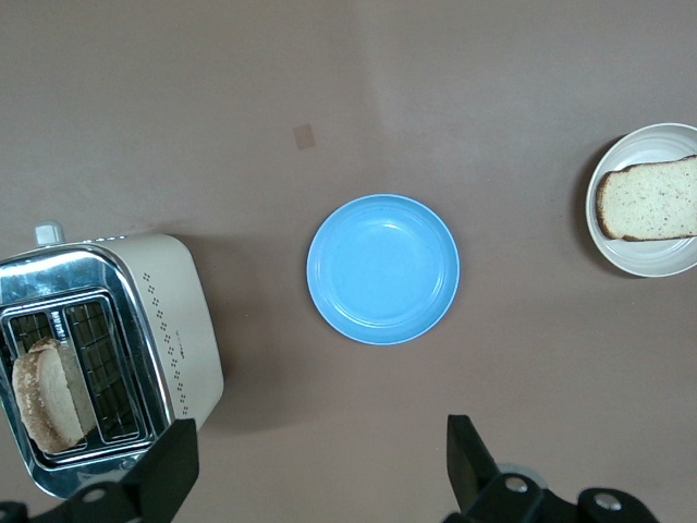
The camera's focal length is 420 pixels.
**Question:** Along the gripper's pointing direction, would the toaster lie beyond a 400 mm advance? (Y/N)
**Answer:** N

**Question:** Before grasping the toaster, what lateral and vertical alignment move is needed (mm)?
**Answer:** 205 mm left; 12 mm up

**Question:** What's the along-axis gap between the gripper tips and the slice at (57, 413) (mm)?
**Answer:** 198 mm

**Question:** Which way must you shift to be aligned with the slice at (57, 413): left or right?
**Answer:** left

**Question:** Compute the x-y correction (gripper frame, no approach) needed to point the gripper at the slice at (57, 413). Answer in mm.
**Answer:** 251 mm left; 86 mm down

